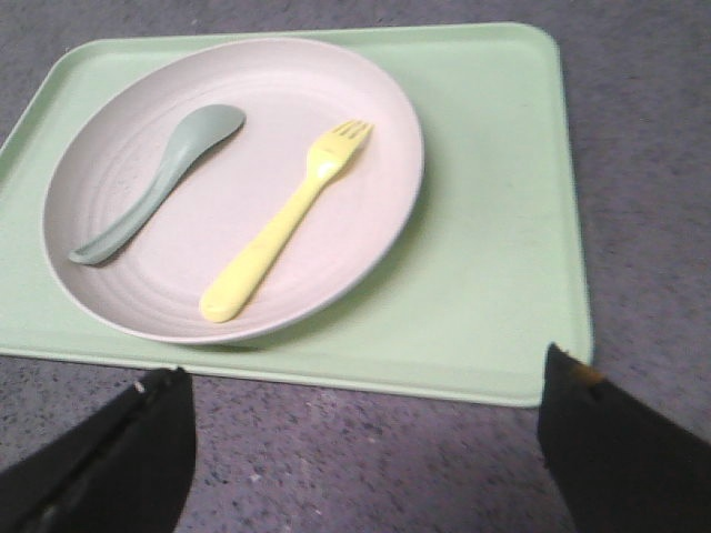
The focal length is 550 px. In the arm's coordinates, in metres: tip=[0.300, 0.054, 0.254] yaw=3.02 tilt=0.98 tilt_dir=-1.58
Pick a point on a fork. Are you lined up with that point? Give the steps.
Fork: pixel (334, 149)
Spot straight below the gripper: (422, 521)
Error right in the picture ≈ -0.034 m
Error up in the picture ≈ 0.201 m
Picture right, in the arm's axes = (cos(yaw), sin(yaw)) = (cos(3.02), sin(3.02)) = (-0.993, 0.121)
Picture up, in the arm's axes = (-sin(yaw), cos(yaw)) = (-0.121, -0.993)
Move = error right × picture right + error up × picture up = -0.034 × (-0.993, 0.121) + 0.201 × (-0.121, -0.993) = (0.009, -0.204) m
New position = tip + move = (0.300, 0.054) + (0.009, -0.204) = (0.309, -0.150) m
Distance to move = √(0.009² + (-0.204)²) = 0.204 m
Lined up (within 0.02 m)? 0.204 ≥ 0.02, so no
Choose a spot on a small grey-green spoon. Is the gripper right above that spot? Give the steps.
Small grey-green spoon: pixel (208, 124)
Spot straight below the gripper: (422, 521)
Error right in the picture ≈ -0.116 m
Error up in the picture ≈ 0.234 m
Picture right, in the arm's axes = (cos(yaw), sin(yaw)) = (cos(3.02), sin(3.02)) = (-0.993, 0.121)
Picture up, in the arm's axes = (-sin(yaw), cos(yaw)) = (-0.121, -0.993)
Move = error right × picture right + error up × picture up = -0.116 × (-0.993, 0.121) + 0.234 × (-0.121, -0.993) = (0.087, -0.246) m
New position = tip + move = (0.300, 0.054) + (0.087, -0.246) = (0.387, -0.192) m
Distance to move = √(0.087² + (-0.246)²) = 0.261 m
Lined up (within 0.02 m)? 0.261 ≥ 0.02, so no
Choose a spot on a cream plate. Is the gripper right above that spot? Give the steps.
Cream plate: pixel (297, 88)
Spot straight below the gripper: (422, 521)
Error right in the picture ≈ -0.061 m
Error up in the picture ≈ 0.269 m
Picture right, in the arm's axes = (cos(yaw), sin(yaw)) = (cos(3.02), sin(3.02)) = (-0.993, 0.121)
Picture up, in the arm's axes = (-sin(yaw), cos(yaw)) = (-0.121, -0.993)
Move = error right × picture right + error up × picture up = -0.061 × (-0.993, 0.121) + 0.269 × (-0.121, -0.993) = (0.028, -0.274) m
New position = tip + move = (0.300, 0.054) + (0.028, -0.274) = (0.328, -0.220) m
Distance to move = √(0.028² + (-0.274)²) = 0.275 m
Lined up (within 0.02 m)? 0.275 ≥ 0.02, so no
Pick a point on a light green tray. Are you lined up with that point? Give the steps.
Light green tray: pixel (460, 311)
Spot straight below the gripper: (422, 521)
Error right in the picture ≈ 0.028 m
Error up in the picture ≈ 0.093 m
Picture right, in the arm's axes = (cos(yaw), sin(yaw)) = (cos(3.02), sin(3.02)) = (-0.993, 0.121)
Picture up, in the arm's axes = (-sin(yaw), cos(yaw)) = (-0.121, -0.993)
Move = error right × picture right + error up × picture up = 0.028 × (-0.993, 0.121) + 0.093 × (-0.121, -0.993) = (-0.039, -0.089) m
New position = tip + move = (0.300, 0.054) + (-0.039, -0.089) = (0.261, -0.035) m
Distance to move = √((-0.039)² + (-0.089)²) = 0.097 m
Lined up (within 0.02 m)? 0.097 ≥ 0.02, so no
